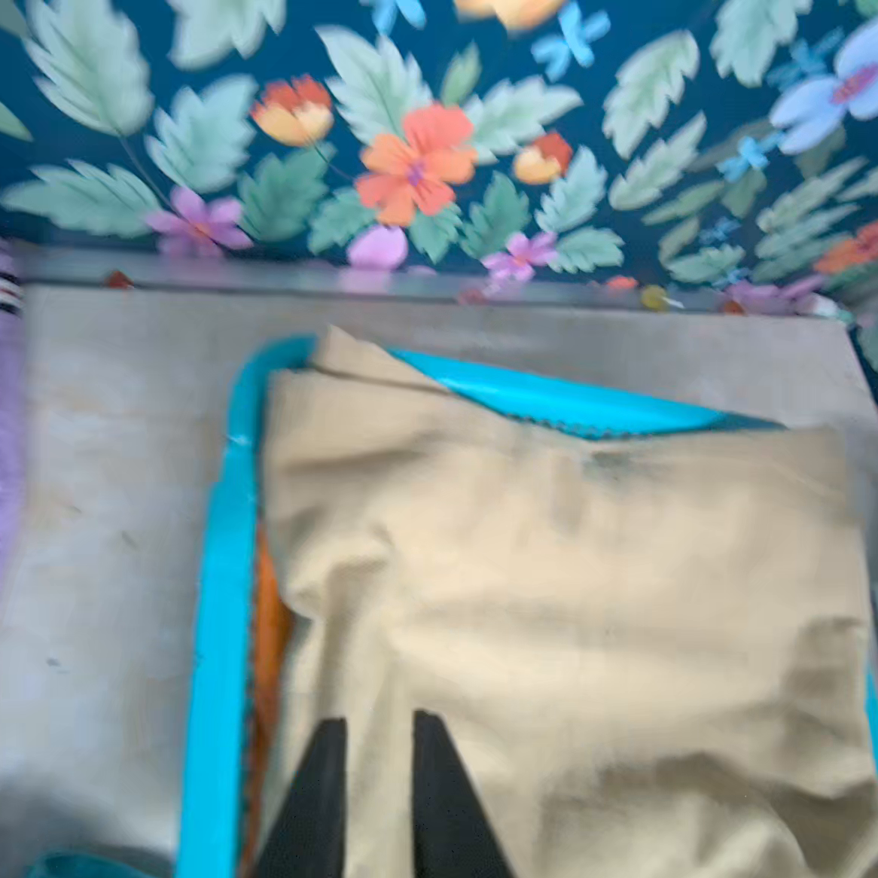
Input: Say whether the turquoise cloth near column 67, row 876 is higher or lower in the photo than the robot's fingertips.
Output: lower
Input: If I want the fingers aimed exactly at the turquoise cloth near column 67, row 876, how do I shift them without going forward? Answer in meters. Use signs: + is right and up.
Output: -0.132, -0.146
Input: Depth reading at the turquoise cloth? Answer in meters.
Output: 0.202
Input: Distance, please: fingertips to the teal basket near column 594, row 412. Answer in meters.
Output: 0.206
